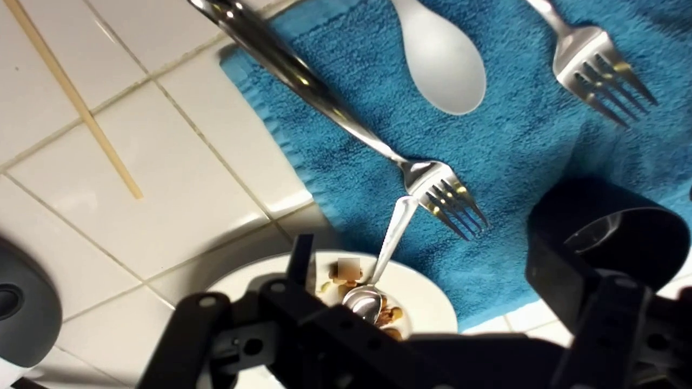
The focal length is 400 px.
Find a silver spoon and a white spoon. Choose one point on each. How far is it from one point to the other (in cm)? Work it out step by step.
Silver spoon: pixel (361, 301), depth ≈ 29.2 cm
White spoon: pixel (443, 55), depth ≈ 19.7 cm
Offset in the image plane ≈ 15.2 cm
Depth offset = 29.2 - 19.7 = 9.5 cm
Distance = √(offset in the image plane² + depth offset²) = √(15.2² + 9.5²) = 17.9 cm
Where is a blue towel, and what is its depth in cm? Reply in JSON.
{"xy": [534, 139], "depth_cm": 23.5}
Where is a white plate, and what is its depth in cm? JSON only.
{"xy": [412, 292], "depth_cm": 28.7}
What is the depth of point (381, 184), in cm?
24.8
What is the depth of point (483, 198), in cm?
26.1
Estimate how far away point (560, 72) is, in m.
0.209
